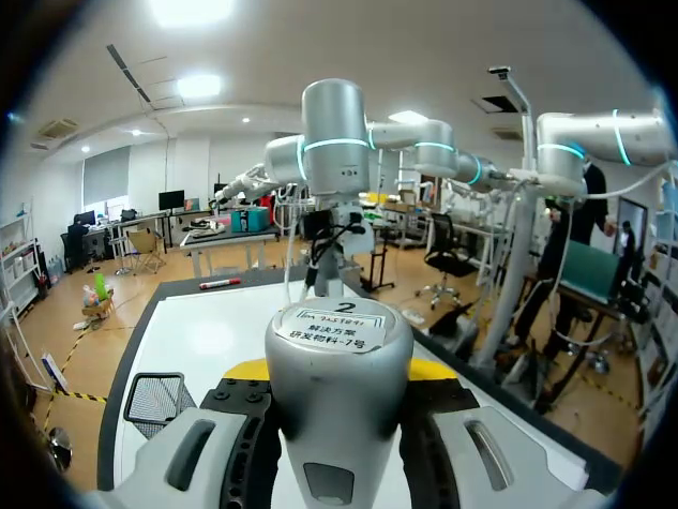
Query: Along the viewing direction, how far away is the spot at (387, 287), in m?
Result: 2.59 m, roughly.
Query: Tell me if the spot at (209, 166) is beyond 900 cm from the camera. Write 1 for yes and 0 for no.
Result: 0
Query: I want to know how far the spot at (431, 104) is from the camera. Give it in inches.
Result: Its depth is about 112 in.
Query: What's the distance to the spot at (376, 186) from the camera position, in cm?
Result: Roughly 481 cm.
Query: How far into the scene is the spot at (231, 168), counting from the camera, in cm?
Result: Around 442 cm.
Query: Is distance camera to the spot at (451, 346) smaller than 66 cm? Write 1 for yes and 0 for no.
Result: 0
